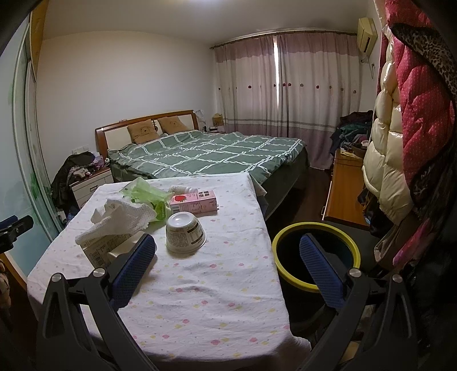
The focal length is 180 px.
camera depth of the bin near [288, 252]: 45.5cm
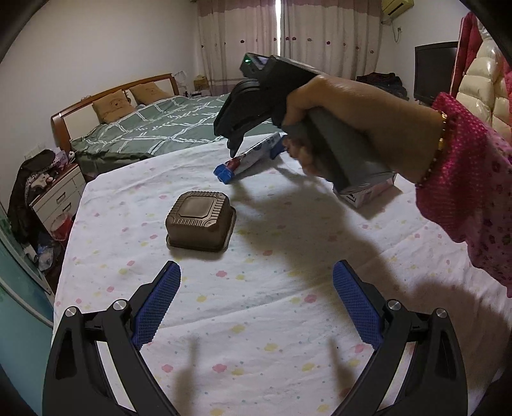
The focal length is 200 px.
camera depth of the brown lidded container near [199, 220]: 18.0cm
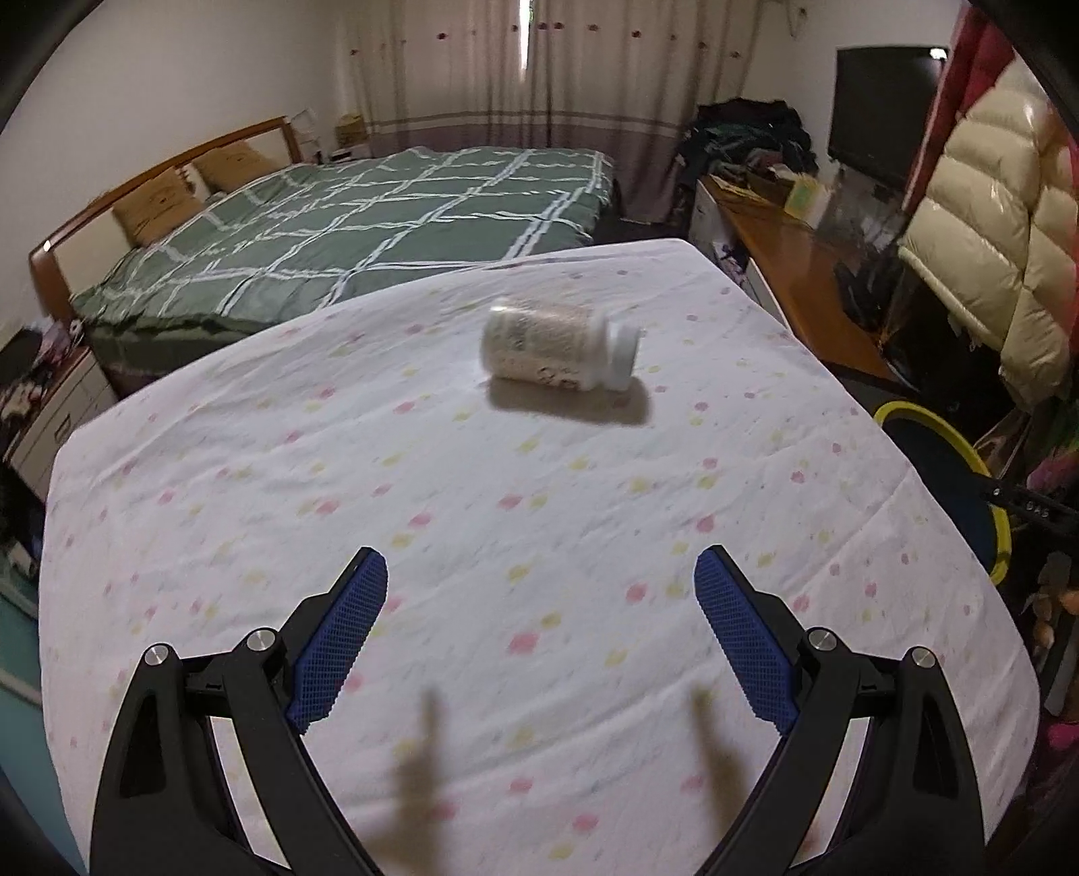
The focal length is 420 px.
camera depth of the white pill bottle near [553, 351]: 21.2cm
